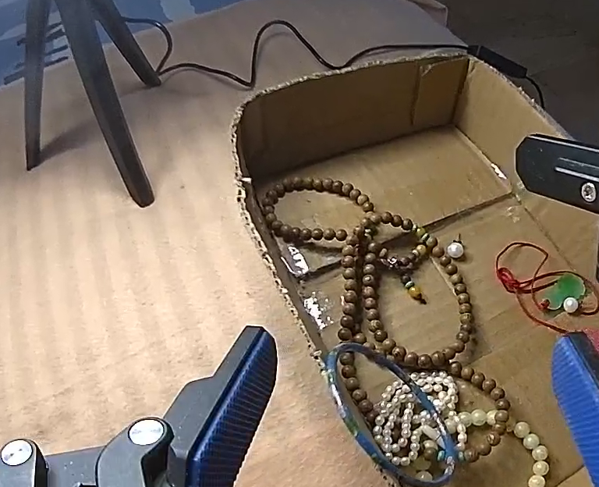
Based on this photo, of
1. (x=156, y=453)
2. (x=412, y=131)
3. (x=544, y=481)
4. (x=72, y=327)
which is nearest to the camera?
(x=156, y=453)

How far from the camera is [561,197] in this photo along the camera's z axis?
125 millimetres

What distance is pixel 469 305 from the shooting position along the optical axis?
243 millimetres

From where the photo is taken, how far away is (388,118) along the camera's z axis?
1.008 ft

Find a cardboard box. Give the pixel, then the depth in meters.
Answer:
(346,79), 0.277 meters

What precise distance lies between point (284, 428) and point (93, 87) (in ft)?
0.737

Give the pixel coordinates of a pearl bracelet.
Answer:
(408, 414)

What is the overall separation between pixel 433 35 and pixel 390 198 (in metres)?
0.238

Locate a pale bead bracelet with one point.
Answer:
(508,485)

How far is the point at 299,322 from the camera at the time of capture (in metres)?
0.184

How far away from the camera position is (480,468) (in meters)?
0.193

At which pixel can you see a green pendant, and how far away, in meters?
(555, 293), 0.241 meters

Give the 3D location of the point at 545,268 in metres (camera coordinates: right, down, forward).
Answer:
(0.143, 0.016, 0.255)

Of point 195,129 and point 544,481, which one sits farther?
point 195,129

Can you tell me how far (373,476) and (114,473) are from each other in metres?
0.161

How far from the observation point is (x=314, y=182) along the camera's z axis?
0.959ft

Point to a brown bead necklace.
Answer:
(376, 282)

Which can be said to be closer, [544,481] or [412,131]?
[544,481]

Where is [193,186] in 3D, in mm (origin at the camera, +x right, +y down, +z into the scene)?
(-72, -37, 316)

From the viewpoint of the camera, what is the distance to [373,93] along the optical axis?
0.290 m

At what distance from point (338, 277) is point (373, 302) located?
1.05 inches

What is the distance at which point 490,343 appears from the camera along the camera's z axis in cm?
23.1

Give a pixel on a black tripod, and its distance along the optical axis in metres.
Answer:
(80, 55), 0.259 metres
